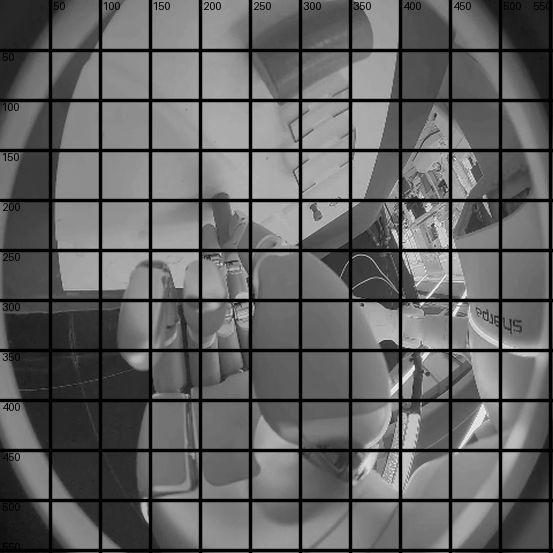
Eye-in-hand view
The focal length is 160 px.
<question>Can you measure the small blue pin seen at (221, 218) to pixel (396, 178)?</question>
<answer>about 40.0 cm</answer>
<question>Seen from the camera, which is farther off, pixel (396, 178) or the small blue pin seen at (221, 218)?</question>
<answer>pixel (396, 178)</answer>
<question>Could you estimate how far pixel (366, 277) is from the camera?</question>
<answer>about 67.9 cm</answer>
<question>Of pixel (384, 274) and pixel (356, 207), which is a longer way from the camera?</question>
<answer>pixel (384, 274)</answer>
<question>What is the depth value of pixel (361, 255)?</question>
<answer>about 69.6 cm</answer>
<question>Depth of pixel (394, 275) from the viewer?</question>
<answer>about 62.2 cm</answer>
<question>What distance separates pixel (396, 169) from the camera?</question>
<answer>about 23.6 cm</answer>
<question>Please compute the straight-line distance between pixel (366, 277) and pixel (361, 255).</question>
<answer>about 9.5 cm</answer>
